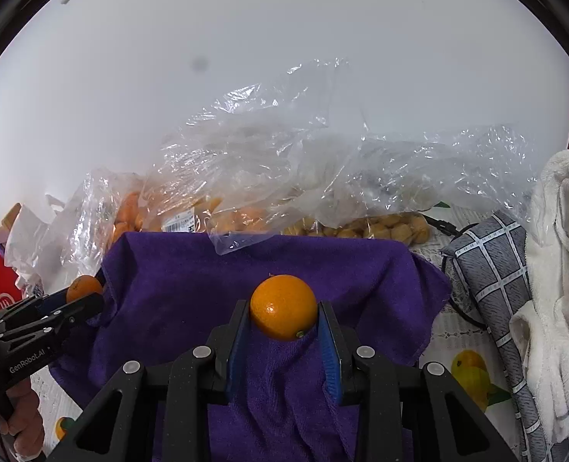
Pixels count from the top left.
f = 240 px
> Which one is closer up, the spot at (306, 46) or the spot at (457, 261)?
The spot at (457, 261) is nearer the lens.
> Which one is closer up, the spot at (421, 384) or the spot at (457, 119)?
The spot at (421, 384) is nearer the lens.
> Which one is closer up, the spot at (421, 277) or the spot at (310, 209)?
The spot at (421, 277) is nearer the lens.
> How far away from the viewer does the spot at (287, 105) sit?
The camera is 18.8 cm from the spot at (287, 105).
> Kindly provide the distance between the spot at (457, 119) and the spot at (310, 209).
It comes to 22.3 cm.
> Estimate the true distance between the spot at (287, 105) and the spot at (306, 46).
Around 8.9 cm, point to point.
